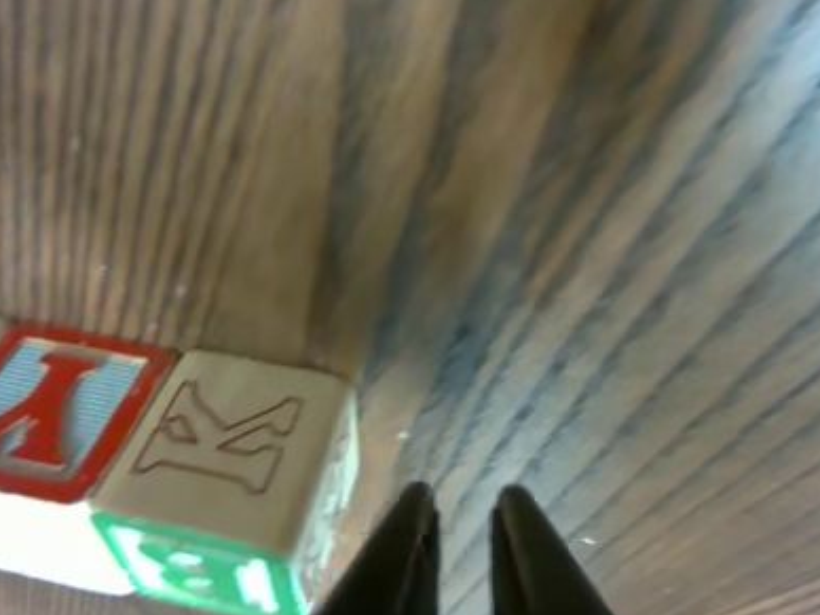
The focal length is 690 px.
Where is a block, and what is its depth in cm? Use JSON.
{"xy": [220, 497], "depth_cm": 10.2}
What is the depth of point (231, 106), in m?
0.082
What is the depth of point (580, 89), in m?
0.072
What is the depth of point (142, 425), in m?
0.109
